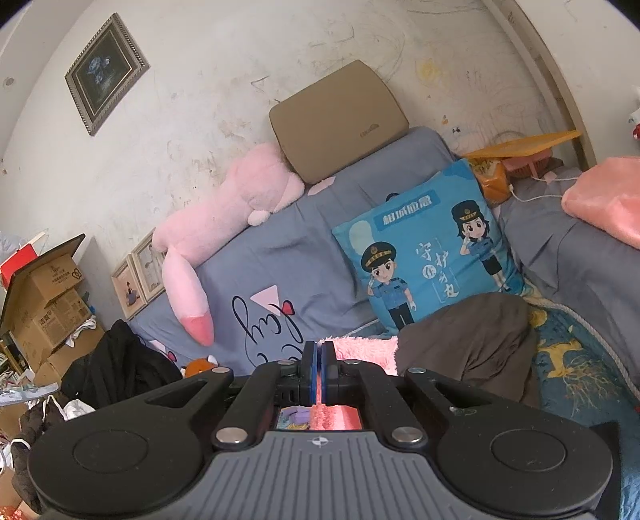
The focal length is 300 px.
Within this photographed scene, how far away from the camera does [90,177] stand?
1039 mm

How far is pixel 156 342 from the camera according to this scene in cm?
107.9

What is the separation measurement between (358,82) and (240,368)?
1011mm

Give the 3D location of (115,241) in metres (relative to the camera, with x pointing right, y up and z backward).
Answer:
(-0.967, 0.175, -1.145)

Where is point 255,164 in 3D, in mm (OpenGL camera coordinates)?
(-202, 348, -846)

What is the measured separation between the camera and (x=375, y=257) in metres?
0.73

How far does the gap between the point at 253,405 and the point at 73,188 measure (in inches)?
65.80

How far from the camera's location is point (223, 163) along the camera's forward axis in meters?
0.97

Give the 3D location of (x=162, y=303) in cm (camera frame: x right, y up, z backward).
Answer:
(-62.1, -9.8, -104.6)

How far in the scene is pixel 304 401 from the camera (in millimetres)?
92

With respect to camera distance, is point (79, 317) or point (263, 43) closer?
point (263, 43)

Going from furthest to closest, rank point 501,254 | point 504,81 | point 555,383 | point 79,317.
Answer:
point 79,317 → point 504,81 → point 501,254 → point 555,383

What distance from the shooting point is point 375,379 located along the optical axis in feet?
0.28

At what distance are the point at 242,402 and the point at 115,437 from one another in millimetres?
34

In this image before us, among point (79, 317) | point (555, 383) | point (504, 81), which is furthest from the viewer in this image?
point (79, 317)

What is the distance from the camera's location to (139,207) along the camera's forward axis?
106.6 cm

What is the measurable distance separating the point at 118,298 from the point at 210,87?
103.9 cm

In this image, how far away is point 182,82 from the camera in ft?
2.82

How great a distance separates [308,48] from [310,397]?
1073 mm

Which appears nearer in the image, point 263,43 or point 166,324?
point 263,43

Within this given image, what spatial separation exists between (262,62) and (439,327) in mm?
993

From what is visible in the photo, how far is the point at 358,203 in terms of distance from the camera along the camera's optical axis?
0.80 meters

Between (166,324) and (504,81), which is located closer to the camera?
(504,81)
